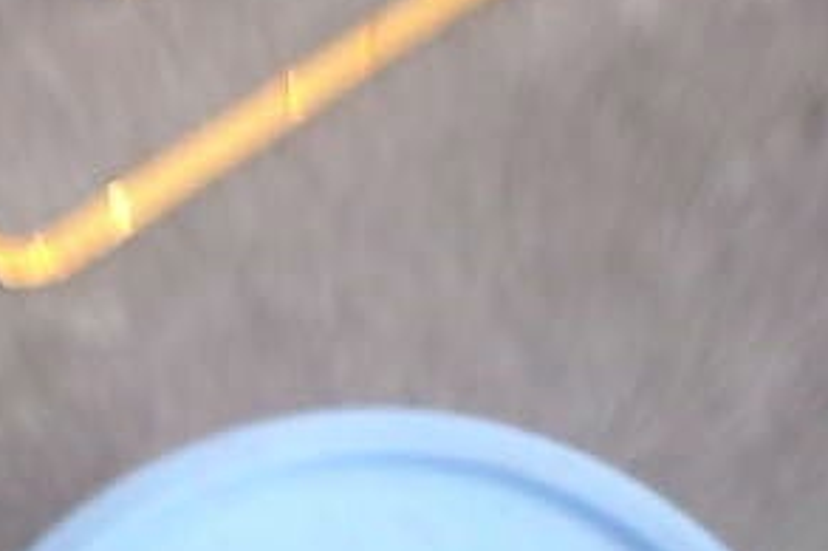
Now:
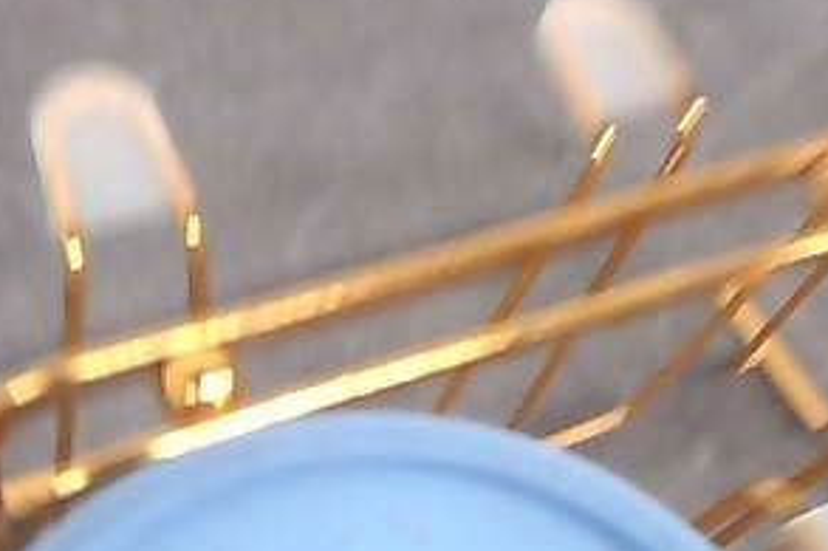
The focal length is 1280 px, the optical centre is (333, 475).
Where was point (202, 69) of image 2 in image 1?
out of view
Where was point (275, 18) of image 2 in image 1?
out of view
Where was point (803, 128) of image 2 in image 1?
out of view
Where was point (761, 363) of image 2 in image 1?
out of view
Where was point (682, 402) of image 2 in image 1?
out of view
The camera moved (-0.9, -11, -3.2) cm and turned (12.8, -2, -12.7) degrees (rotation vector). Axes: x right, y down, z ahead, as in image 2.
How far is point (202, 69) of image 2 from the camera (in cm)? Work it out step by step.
Match in image 1: out of view, so can't triangulate
Estimated depth ≈ 37.9 cm
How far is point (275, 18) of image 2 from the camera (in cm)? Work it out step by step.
Match in image 1: out of view, so can't triangulate
Estimated depth ≈ 39.3 cm
